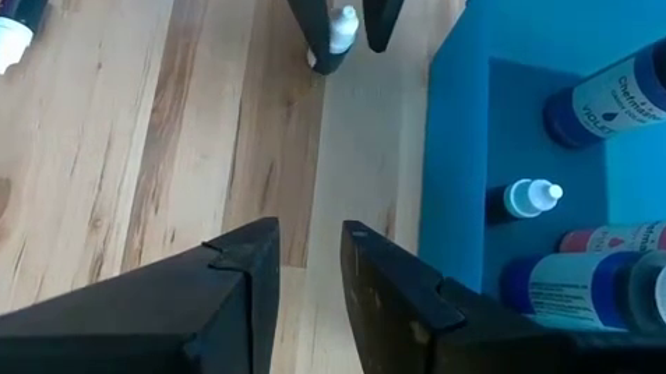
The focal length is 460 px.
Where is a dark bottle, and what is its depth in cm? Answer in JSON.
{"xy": [652, 87], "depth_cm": 19.8}
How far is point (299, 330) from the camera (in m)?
0.215
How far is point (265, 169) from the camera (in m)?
0.231
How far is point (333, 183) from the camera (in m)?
0.234
